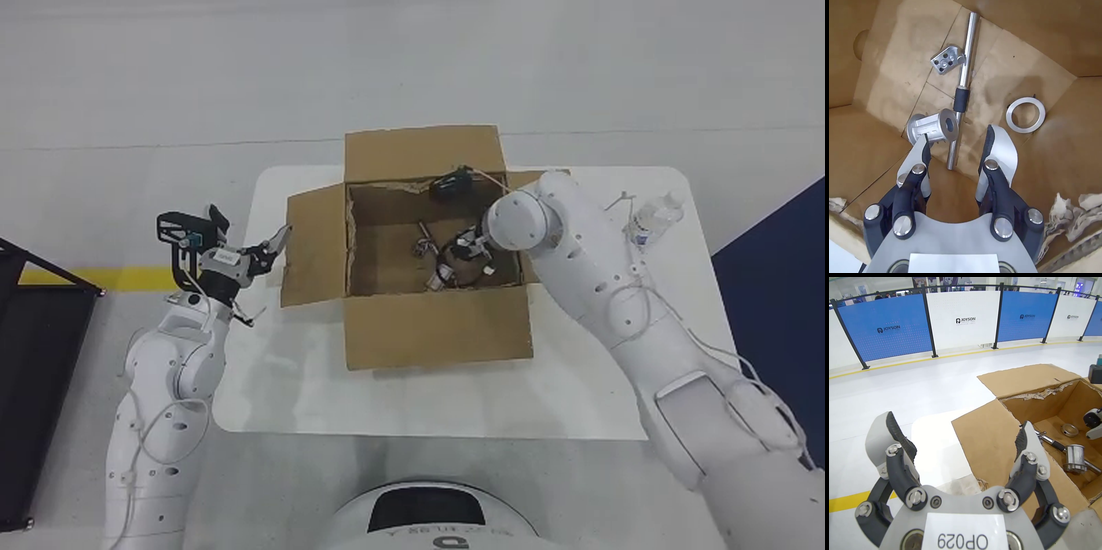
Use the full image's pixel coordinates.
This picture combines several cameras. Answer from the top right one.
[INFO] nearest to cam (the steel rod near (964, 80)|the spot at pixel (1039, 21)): spot at pixel (1039, 21)
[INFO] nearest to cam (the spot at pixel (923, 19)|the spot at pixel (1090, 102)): spot at pixel (1090, 102)
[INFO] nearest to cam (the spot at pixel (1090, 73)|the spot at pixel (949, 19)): spot at pixel (1090, 73)
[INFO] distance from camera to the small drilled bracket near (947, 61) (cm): 18.2
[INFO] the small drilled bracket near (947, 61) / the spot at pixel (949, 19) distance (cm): 5.7
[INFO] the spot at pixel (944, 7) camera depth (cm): 17.0
